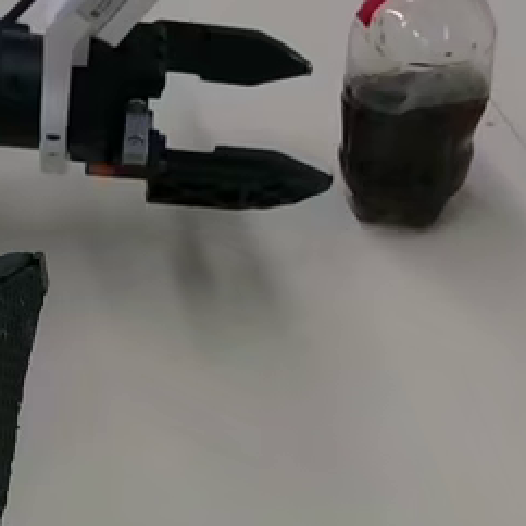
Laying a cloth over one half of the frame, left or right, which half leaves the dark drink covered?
Right
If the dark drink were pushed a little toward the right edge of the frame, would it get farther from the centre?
Yes
